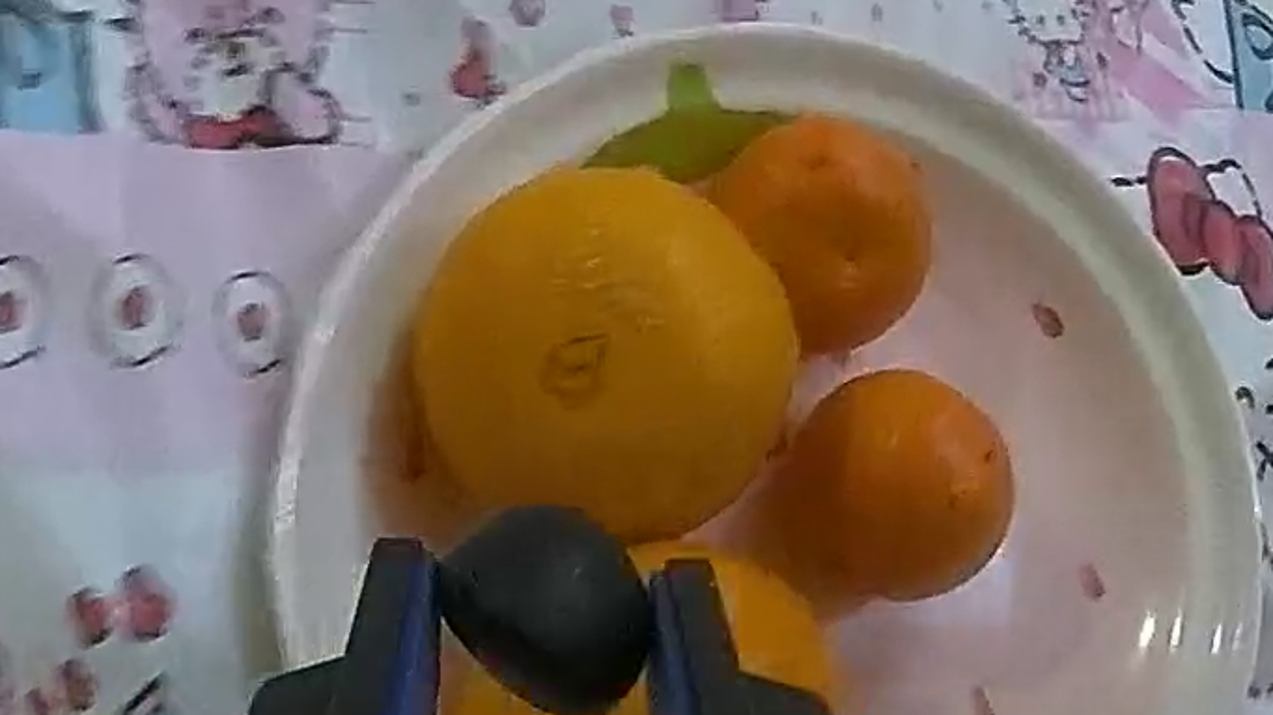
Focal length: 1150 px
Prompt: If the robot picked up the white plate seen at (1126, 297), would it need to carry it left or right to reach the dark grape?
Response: Left

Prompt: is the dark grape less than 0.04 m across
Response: Yes

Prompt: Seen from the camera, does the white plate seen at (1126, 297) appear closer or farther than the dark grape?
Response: Farther

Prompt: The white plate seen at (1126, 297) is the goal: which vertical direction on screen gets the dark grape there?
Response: Up

